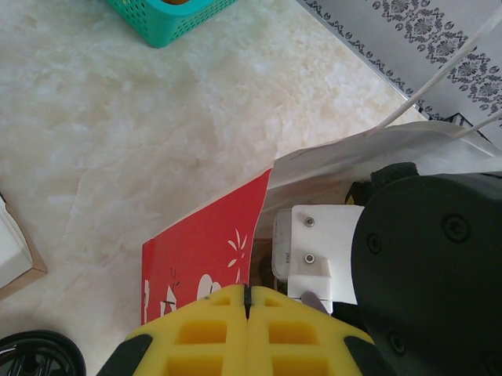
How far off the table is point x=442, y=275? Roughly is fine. Roughly 309 millimeters
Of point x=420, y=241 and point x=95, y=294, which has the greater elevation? Point x=420, y=241
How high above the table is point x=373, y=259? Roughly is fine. Roughly 287 millimeters
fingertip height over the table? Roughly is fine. Roughly 266 millimeters
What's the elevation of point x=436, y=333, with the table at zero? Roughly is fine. Roughly 303 millimeters
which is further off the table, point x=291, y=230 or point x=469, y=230 Point x=469, y=230
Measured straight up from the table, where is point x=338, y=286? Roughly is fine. Roughly 224 millimeters
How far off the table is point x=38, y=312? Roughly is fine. Roughly 0 millimeters
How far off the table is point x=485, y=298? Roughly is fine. Roughly 317 millimeters
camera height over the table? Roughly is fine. Roughly 358 millimeters
